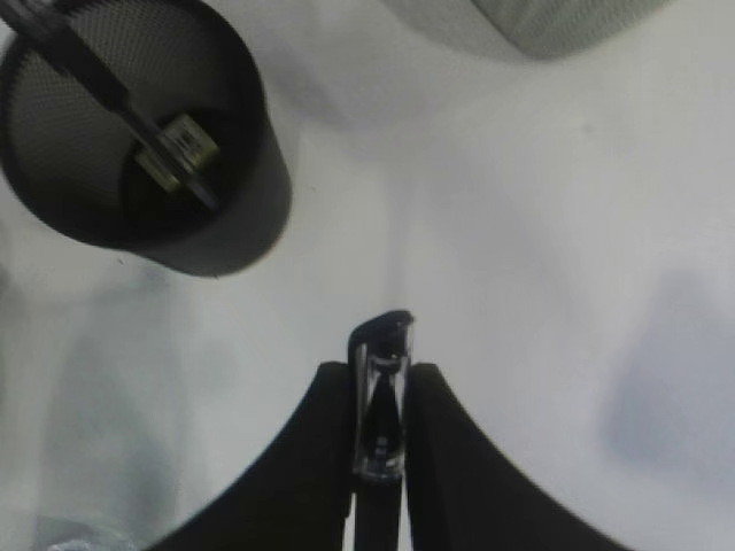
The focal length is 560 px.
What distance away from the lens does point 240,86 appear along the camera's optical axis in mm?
178

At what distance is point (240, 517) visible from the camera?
2.66 inches

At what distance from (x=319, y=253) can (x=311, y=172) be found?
4.0 cm

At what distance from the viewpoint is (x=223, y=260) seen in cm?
23.2

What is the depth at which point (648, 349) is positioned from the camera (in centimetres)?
27.4

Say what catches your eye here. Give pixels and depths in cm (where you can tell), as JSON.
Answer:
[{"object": "black pen", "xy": [381, 396], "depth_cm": 10.7}, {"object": "eraser", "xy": [178, 149]}, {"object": "holder", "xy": [248, 161], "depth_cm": 17.0}]

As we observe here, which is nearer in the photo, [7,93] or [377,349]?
[377,349]

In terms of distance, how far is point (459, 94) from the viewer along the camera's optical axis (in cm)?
28.4

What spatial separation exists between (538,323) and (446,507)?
215 millimetres

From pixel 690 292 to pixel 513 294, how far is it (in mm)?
87

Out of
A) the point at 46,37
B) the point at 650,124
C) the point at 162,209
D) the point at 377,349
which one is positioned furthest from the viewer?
the point at 650,124

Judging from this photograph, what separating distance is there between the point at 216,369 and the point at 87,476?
71mm

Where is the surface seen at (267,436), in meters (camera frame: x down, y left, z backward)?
(0.082, 0.046, -0.258)

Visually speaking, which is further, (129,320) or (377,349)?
(129,320)

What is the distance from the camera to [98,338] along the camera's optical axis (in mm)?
259

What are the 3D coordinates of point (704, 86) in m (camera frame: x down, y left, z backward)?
(-0.087, -0.173, -0.292)

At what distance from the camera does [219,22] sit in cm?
17.2

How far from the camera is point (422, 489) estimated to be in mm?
94
